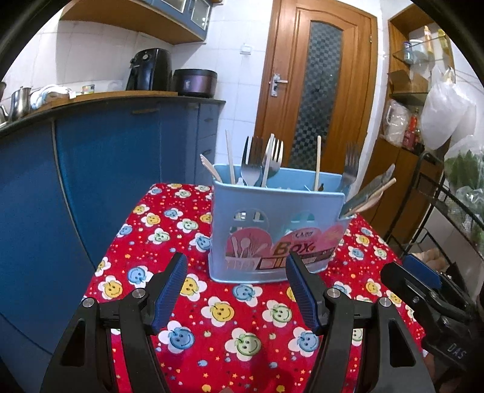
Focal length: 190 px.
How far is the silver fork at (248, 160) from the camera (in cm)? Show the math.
Actual size ≈ 2.4 cm
Edge pixels: (242, 159), (261, 162)
Apparent size = √((261 − 242)² + (162 − 159)²) = 19 px
Distance = focal length × actual size / apparent size = 190 × 2.4 / 19 = 24.0 cm
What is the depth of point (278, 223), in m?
0.191
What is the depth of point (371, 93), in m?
0.959
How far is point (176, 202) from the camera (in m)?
0.398
